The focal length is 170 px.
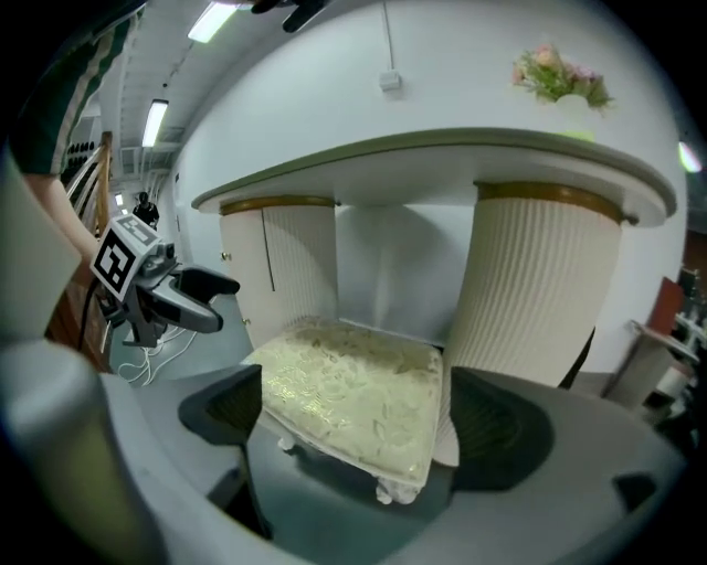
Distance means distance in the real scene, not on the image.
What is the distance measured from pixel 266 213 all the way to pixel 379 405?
46.1 centimetres

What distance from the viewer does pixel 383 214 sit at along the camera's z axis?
69.2cm

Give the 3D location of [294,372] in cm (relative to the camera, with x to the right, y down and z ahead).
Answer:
(-10.5, 15.1, 25.6)

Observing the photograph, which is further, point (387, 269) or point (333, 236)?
point (387, 269)

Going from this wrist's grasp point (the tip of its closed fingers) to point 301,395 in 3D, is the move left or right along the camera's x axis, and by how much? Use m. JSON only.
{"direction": "left", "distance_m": 0.075}

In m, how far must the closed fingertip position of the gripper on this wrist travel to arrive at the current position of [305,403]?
0.169

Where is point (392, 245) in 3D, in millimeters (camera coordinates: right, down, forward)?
(166, -174, 724)

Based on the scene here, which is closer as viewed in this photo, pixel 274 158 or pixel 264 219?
pixel 264 219

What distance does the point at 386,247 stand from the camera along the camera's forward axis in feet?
2.428

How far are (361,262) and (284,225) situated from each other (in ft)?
1.550

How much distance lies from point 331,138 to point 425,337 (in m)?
1.120

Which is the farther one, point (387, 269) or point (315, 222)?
point (387, 269)

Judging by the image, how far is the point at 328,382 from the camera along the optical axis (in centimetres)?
24.1

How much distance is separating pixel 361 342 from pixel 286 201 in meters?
0.382

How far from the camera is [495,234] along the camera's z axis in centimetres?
20.0

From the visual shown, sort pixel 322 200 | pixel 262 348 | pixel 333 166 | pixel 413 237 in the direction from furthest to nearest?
1. pixel 413 237
2. pixel 322 200
3. pixel 262 348
4. pixel 333 166

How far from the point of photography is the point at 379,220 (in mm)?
709

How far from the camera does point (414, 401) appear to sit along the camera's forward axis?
0.209 meters

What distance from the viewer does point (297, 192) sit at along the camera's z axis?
1.169ft

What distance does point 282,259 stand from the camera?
1.395 ft

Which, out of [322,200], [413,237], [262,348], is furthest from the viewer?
[413,237]

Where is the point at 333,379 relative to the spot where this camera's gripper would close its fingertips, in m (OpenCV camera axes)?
(-0.030, 0.101, 0.142)

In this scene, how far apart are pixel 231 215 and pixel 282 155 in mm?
768

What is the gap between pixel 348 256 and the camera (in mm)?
838

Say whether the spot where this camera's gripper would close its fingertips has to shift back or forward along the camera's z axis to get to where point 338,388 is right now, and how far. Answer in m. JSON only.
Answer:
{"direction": "forward", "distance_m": 0.124}

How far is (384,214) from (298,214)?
413 mm

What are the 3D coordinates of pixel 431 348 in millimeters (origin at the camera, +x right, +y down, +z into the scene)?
(161, 136, 324)
